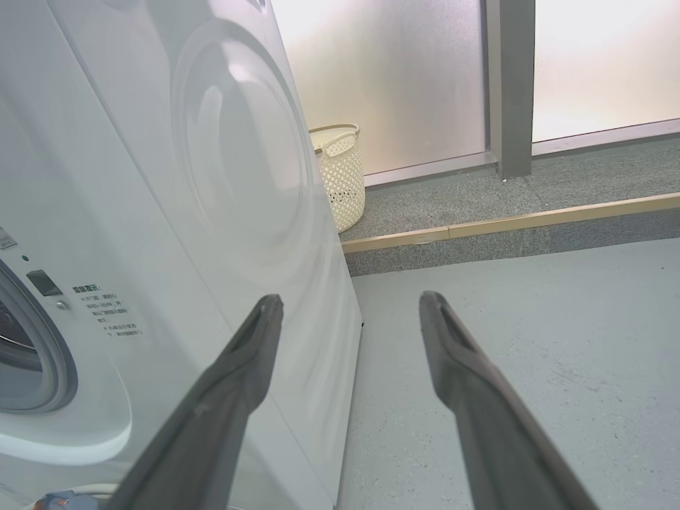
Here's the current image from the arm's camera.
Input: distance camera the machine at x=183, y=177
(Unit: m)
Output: 0.287m
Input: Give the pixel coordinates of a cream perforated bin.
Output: x=339, y=177
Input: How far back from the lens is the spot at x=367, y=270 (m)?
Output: 1.041m
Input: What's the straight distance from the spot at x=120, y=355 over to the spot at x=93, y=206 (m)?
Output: 0.131m
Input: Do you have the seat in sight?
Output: no
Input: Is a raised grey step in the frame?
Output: yes
